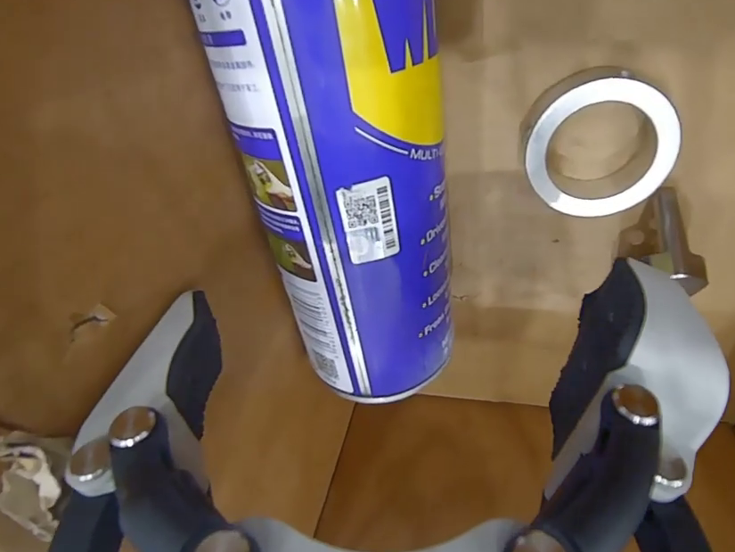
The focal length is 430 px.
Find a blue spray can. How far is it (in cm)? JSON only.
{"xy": [316, 128], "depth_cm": 10.5}
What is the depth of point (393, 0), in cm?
9.3
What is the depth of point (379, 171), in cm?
11.3
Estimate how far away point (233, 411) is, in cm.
14.6
